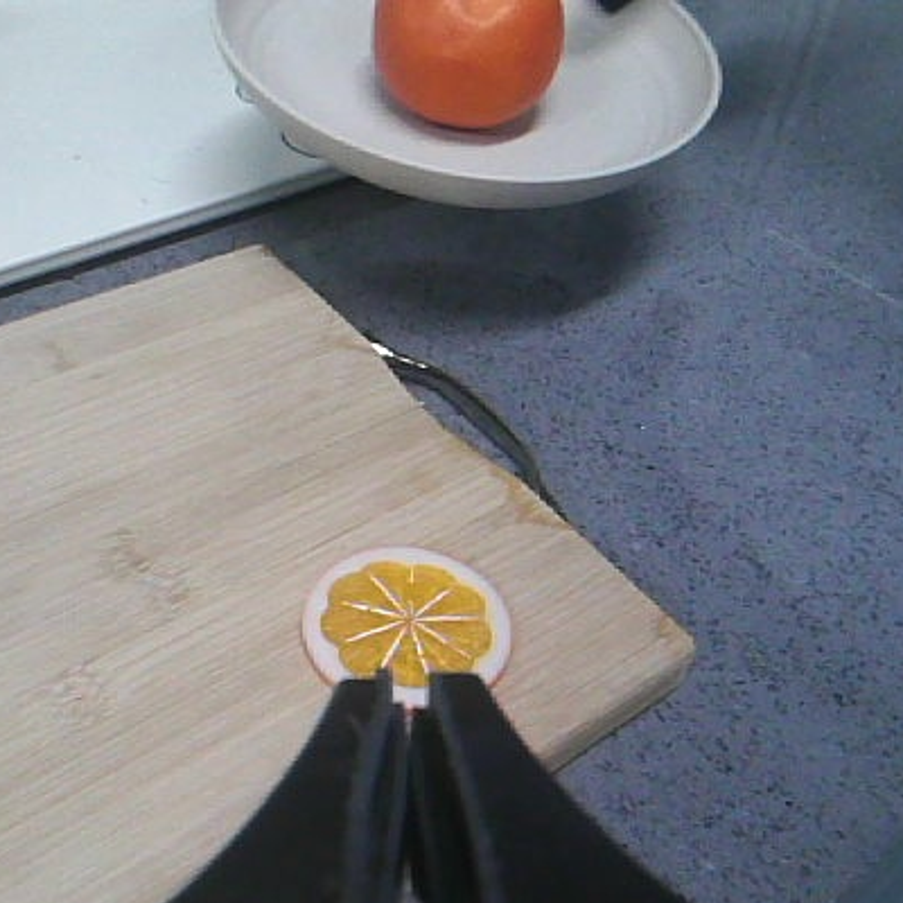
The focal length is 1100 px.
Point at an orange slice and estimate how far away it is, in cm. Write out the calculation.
Location: (402, 610)
Opposite edges: (312, 593), (507, 656)
Size in the image = sqrt((507 - 312)**2 + (656 - 593)**2) = 205 px
True size ~ 5.8 cm
Depth = focal length * true size / size in the image = 1100 * 5.8 / 205 = 31.1 cm
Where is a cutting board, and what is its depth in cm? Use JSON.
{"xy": [3, 565], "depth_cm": 32.0}
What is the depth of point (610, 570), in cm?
32.8
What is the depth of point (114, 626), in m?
0.307
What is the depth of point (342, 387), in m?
0.380
